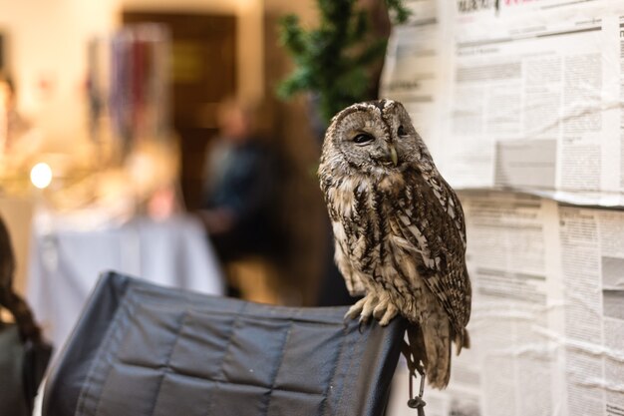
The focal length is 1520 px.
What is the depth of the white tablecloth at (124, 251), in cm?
286.5
